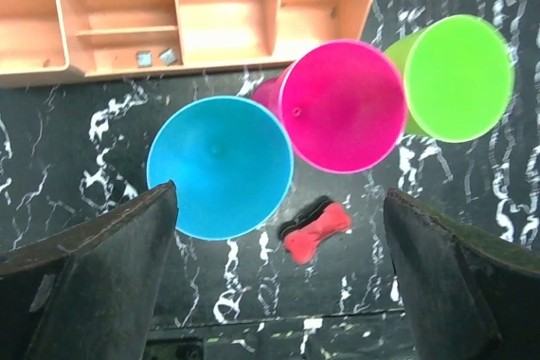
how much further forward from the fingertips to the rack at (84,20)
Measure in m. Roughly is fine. I'd say 0.20 meters.
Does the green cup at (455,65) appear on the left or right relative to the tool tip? right
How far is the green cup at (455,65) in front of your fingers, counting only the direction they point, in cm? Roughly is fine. It's 15 centimeters.
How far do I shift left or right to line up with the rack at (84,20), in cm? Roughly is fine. Best guess: 17 centimeters left.
